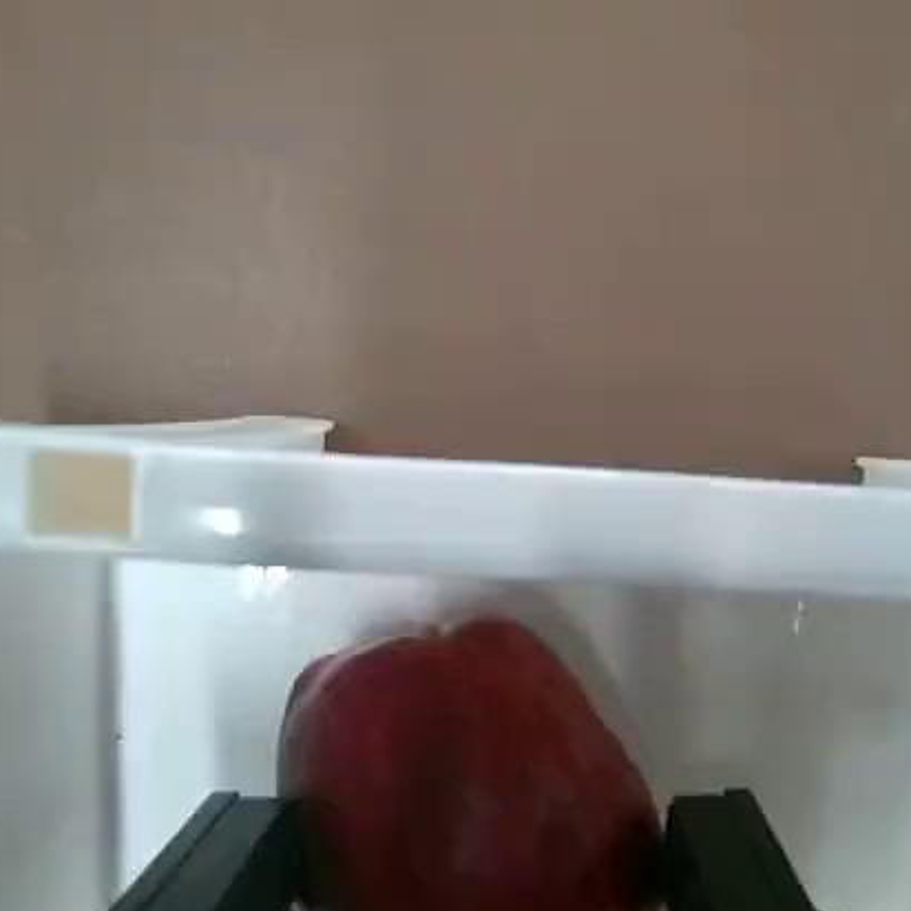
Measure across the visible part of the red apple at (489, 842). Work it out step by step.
True span: about 5.2 cm
Edge pixels: (313, 853), (657, 832)
Apparent span = sqrt((657 - 313)^2 + (853 - 832)^2) = 345 px
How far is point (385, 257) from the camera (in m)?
0.183
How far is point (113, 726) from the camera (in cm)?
19.3
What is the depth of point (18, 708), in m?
0.165
